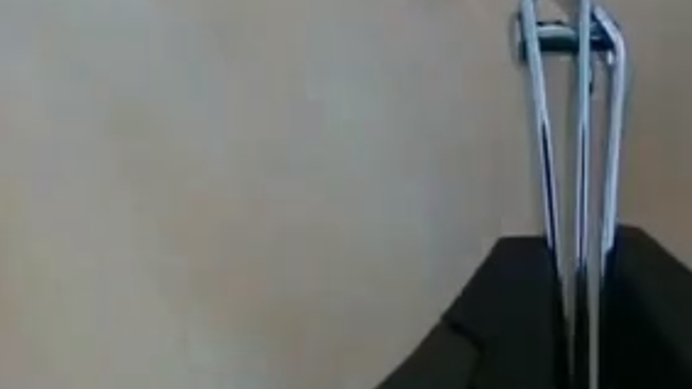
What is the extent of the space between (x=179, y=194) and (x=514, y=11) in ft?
0.198

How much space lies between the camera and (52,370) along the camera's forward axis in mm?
140

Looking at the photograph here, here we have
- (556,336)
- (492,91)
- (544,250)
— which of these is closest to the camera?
(556,336)

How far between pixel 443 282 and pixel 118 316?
5.2 centimetres

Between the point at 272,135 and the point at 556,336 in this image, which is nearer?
the point at 556,336

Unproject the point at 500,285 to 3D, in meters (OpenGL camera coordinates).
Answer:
(0.017, -0.010, -0.086)

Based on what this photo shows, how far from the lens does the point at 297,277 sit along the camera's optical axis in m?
0.128

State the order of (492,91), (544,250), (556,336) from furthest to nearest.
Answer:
(492,91) > (544,250) > (556,336)

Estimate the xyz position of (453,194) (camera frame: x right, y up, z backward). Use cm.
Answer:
(1.7, 0.0, -12.1)

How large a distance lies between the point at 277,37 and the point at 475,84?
0.033 meters

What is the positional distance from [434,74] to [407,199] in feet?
0.064

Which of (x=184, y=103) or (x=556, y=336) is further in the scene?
(x=184, y=103)

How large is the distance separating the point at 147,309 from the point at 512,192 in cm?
6.0

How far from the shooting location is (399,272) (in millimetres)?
123

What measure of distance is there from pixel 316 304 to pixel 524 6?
5.6 centimetres

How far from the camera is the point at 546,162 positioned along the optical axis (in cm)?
11.6

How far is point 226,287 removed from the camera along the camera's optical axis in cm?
13.2

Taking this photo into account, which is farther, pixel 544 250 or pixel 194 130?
pixel 194 130

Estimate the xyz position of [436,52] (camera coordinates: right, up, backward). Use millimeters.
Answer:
(14, 22, -121)

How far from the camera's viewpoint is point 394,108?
0.405 ft

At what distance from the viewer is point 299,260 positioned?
0.128 metres

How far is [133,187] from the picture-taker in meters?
0.136

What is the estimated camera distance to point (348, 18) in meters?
0.125
